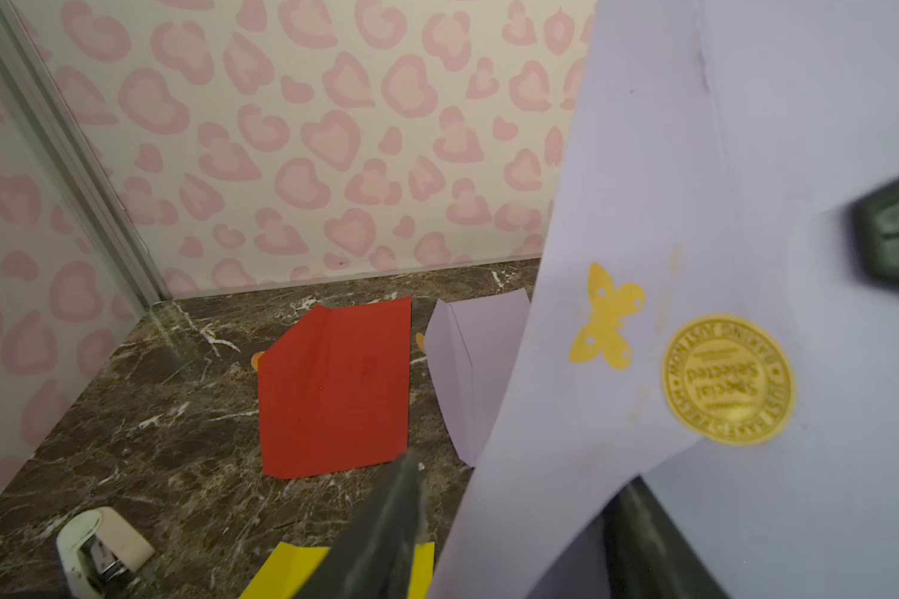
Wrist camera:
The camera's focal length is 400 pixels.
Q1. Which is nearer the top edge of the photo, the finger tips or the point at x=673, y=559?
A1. The finger tips.

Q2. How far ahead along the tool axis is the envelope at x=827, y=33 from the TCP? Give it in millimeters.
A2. 32 millimeters.

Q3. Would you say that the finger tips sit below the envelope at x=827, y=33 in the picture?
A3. Yes.

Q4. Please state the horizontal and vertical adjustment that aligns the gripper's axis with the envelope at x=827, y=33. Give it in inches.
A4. 2.7 inches to the right; 3.4 inches up.

